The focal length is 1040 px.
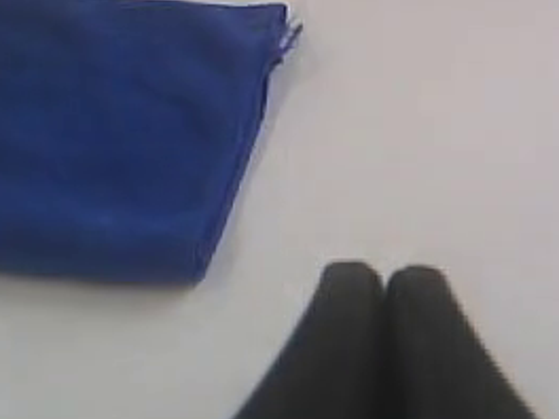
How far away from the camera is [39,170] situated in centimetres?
44.8

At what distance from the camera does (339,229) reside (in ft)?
1.376

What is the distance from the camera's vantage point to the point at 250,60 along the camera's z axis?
1.603 feet

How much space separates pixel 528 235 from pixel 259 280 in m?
0.106

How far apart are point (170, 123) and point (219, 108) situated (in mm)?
22

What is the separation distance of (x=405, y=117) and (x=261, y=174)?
72 millimetres

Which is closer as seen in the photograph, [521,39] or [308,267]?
[308,267]

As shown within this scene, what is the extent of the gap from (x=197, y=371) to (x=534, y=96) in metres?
0.203

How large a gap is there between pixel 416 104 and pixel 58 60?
17.3 cm

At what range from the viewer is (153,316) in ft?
1.302

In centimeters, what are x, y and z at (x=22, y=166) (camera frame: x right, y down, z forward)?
(-10.7, -1.9, 45.1)

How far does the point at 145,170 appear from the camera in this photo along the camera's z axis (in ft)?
1.454

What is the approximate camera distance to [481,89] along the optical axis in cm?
47.8

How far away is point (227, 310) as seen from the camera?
0.395 meters

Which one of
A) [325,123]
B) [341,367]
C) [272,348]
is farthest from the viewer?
[325,123]

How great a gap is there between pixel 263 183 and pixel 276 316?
73 mm

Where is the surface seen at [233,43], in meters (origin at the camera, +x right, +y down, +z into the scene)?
(-0.022, -0.079, 0.498)

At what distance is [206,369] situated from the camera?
377mm

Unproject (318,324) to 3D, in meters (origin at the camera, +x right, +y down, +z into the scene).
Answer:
(0.004, 0.011, 0.103)

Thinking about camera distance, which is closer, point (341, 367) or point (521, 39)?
point (341, 367)

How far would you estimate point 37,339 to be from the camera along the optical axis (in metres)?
0.394

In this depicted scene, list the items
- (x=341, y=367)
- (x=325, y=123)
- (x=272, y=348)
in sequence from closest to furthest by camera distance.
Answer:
(x=341, y=367)
(x=272, y=348)
(x=325, y=123)

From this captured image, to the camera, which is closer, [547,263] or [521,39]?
[547,263]
